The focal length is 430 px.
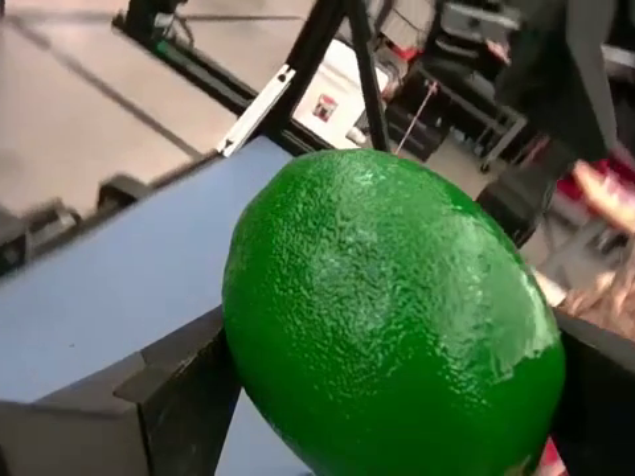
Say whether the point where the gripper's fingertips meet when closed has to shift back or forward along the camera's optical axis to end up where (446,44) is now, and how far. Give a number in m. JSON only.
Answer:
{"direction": "forward", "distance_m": 0.122}

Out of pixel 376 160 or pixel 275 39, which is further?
pixel 275 39

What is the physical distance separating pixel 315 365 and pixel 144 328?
0.290m

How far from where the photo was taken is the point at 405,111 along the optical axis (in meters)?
3.452

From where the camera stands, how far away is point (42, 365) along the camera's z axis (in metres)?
0.273

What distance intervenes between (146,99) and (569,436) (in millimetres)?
2322

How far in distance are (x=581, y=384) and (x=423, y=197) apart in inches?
1.78

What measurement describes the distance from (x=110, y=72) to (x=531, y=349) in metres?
2.461

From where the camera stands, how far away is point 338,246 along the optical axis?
7.0cm

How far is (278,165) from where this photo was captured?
59.0 centimetres

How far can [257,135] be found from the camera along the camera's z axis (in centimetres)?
61.8

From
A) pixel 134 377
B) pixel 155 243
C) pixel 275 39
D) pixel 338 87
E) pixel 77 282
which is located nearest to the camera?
pixel 134 377

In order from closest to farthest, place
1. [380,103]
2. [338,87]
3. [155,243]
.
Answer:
[155,243]
[380,103]
[338,87]

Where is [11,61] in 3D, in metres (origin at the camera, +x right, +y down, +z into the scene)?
(-1.274, -0.737, 1.825)

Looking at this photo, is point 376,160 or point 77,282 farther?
point 77,282

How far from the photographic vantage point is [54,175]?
59.34 inches

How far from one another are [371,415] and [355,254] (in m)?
0.025

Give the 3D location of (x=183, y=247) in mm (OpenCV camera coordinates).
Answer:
(-123, 9, 399)

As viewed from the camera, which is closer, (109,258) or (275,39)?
(109,258)

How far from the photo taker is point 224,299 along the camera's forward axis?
8.5 centimetres

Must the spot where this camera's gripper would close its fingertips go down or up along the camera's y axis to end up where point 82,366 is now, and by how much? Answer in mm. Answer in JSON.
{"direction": "down", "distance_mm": 65}

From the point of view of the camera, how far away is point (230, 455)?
289 millimetres

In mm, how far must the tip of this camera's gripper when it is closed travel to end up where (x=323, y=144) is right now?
582

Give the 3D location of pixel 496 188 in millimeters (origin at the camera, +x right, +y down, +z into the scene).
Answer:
(248, -68, 578)

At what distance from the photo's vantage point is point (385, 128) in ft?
1.912

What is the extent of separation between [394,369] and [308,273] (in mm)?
20

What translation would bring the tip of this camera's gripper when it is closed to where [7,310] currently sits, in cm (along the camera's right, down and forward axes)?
(-21.8, 2.8, 17.7)
